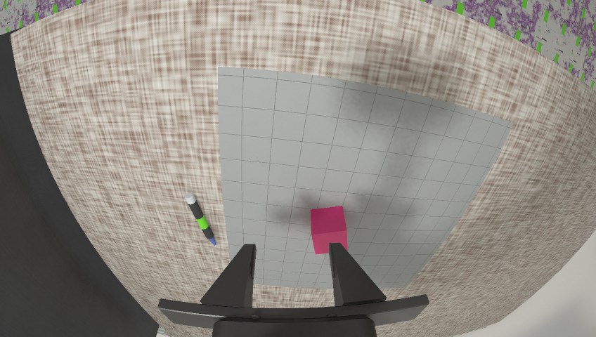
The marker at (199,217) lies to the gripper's left.
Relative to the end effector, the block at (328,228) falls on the right.
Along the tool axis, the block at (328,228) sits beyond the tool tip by 8.7 cm.
